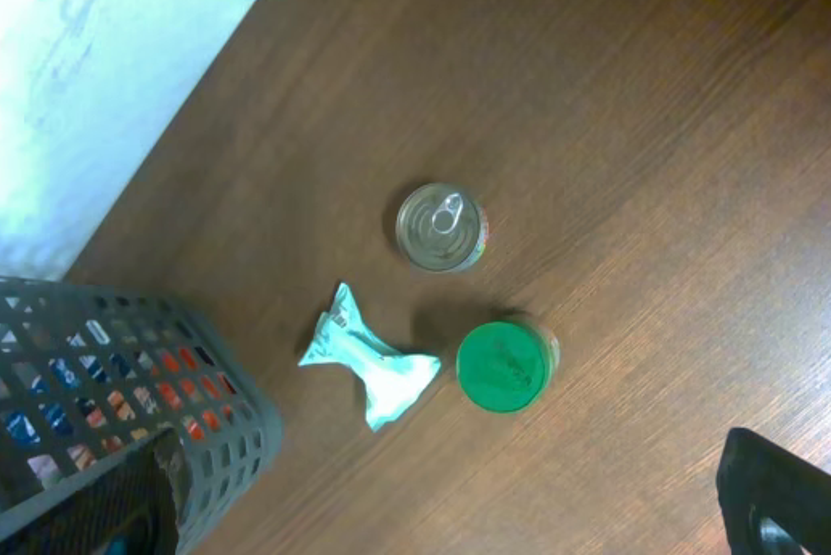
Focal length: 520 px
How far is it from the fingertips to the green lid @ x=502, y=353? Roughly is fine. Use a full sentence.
The straight-line distance between the gripper tips and the green lid @ x=502, y=353 is 28 cm.
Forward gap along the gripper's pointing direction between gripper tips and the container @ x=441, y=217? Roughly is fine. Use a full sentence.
Ignoring sideways offset, the container @ x=441, y=217 is ahead of the fingertips along the gripper's pointing direction by 35 cm.
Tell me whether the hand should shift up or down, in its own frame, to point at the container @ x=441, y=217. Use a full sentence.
In the gripper's own frame, the vertical direction toward the container @ x=441, y=217 is down.
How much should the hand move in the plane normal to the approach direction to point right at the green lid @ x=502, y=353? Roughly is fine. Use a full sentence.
To center the green lid @ x=502, y=353 on the tool axis, the gripper moves 3 cm right and 14 cm down.
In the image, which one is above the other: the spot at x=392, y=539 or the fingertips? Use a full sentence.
In the image, the fingertips are above the spot at x=392, y=539.
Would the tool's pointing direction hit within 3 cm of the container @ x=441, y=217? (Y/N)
N
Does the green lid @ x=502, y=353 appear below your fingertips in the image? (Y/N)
N.
